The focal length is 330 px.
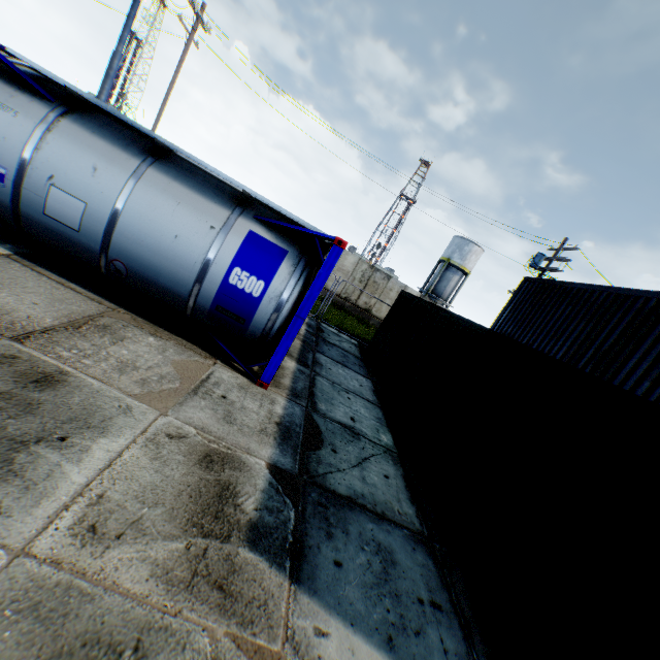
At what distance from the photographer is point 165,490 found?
315 centimetres

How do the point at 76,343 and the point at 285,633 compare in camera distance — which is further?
the point at 76,343

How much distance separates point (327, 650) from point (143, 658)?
1.37 metres

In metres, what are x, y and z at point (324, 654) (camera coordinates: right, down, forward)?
(-0.04, 2.53, 2.58)

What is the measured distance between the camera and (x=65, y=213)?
5410mm

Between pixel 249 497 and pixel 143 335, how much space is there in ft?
11.4

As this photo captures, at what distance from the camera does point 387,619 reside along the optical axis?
3.14 meters

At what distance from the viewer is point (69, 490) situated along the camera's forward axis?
270cm

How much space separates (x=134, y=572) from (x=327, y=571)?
1.76m

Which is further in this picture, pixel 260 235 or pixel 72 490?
pixel 260 235

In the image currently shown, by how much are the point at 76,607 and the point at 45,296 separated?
469 centimetres

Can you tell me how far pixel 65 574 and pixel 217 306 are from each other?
4173mm

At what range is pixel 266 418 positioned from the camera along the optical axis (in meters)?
5.23

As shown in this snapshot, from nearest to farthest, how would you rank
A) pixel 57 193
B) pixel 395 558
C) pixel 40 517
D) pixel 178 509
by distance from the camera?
pixel 40 517 < pixel 178 509 < pixel 395 558 < pixel 57 193

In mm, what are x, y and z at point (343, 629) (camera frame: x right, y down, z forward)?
(119, 2571, 2832)

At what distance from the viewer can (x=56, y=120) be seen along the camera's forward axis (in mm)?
5250

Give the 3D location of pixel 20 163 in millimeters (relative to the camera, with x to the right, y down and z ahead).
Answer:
(-4890, -2628, 5207)

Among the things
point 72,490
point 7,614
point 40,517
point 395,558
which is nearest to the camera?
point 7,614

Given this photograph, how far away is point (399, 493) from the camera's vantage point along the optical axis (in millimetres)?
5266

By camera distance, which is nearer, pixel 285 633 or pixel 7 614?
pixel 7 614

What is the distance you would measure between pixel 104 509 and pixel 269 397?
3.30 meters

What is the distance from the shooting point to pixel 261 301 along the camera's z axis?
5754 mm

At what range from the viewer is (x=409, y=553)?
413cm
